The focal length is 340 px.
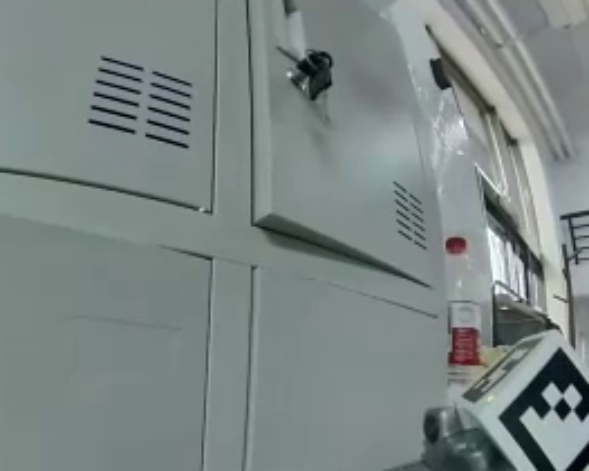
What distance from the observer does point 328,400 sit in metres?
0.243

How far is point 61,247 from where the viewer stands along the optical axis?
0.148 meters

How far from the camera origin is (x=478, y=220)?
811mm

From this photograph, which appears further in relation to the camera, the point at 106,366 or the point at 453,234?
the point at 453,234

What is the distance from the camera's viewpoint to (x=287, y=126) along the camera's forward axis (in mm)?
287

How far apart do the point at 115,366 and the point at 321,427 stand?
0.538 ft

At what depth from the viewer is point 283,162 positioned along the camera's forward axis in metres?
0.270

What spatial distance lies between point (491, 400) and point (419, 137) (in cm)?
40.5

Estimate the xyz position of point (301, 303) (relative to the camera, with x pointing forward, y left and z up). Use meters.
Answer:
(0.251, -0.006, -0.049)

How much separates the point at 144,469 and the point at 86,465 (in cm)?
3.4

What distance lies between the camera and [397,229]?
370 mm

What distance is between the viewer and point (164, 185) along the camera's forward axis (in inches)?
8.22

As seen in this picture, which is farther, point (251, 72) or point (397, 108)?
point (397, 108)

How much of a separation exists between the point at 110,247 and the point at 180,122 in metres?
0.108

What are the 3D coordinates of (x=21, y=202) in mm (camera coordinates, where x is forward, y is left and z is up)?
(147, 137, 28)

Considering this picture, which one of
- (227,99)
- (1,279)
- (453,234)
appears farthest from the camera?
(453,234)

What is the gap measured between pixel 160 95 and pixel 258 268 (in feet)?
0.450

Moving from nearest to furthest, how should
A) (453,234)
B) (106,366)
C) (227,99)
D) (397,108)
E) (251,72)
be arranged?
(106,366), (227,99), (251,72), (397,108), (453,234)

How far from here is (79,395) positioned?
0.419ft

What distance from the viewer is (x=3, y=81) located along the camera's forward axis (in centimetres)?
16.2

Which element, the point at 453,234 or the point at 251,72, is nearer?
the point at 251,72

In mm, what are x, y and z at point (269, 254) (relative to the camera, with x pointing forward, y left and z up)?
(247, 17, -13)

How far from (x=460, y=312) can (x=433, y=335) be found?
0.501 ft
